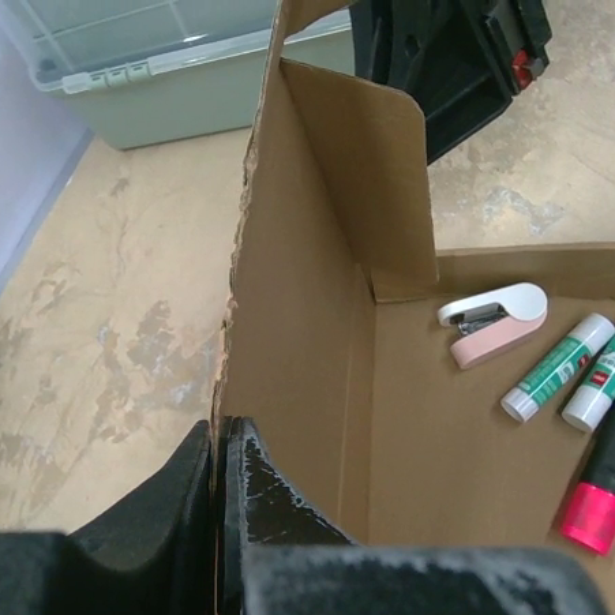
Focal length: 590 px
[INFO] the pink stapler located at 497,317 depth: 385 millimeters.
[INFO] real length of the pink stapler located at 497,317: 57 millimeters.
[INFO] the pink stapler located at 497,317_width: 38 millimeters.
